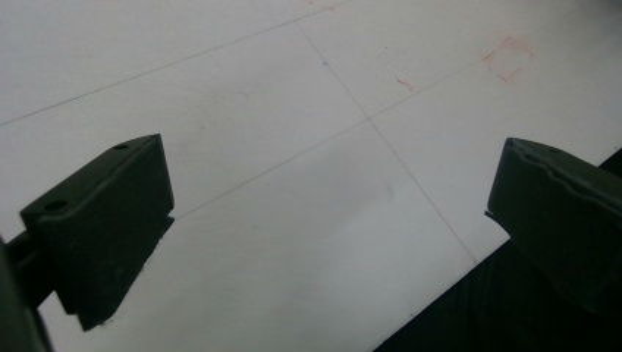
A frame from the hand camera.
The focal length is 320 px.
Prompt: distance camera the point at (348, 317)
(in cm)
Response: 16 cm

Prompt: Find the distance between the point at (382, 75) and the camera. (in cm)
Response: 22 cm

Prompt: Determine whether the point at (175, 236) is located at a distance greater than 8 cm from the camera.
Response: yes

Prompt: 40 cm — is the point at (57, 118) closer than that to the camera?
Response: yes

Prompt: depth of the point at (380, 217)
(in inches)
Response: 7 in

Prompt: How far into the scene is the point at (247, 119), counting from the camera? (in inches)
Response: 8 in

